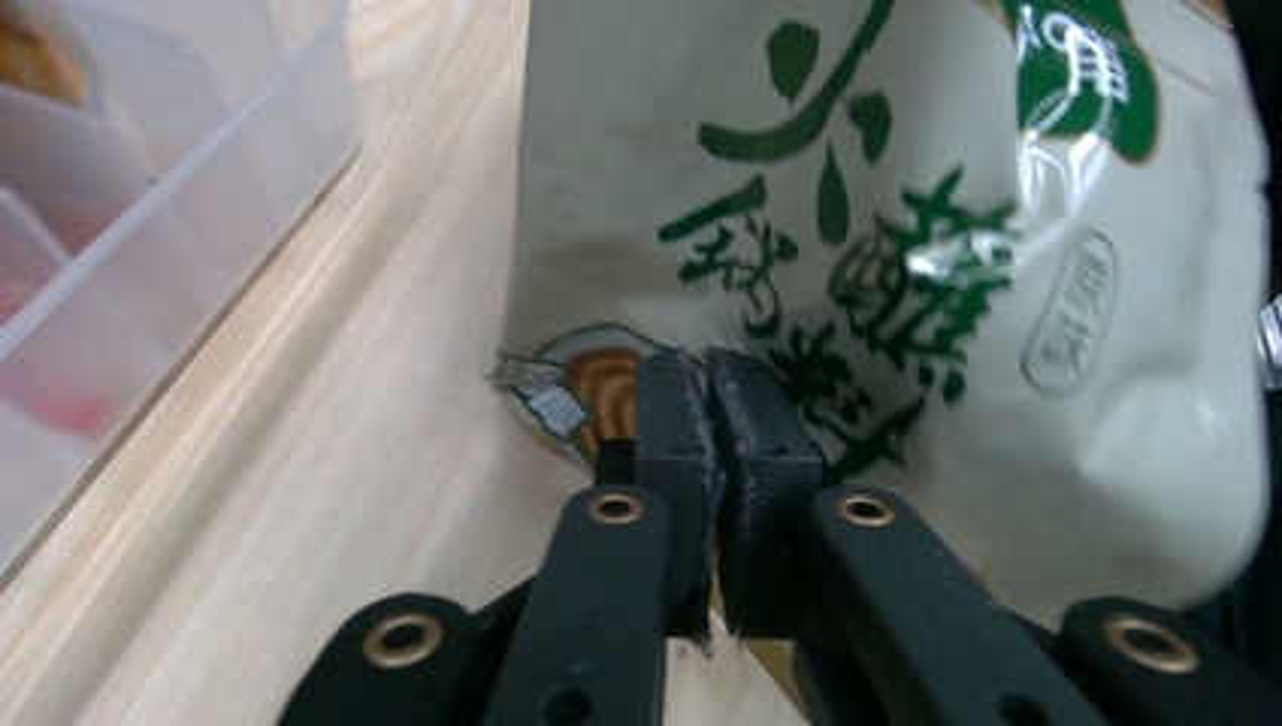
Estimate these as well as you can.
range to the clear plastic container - 13.4 cm
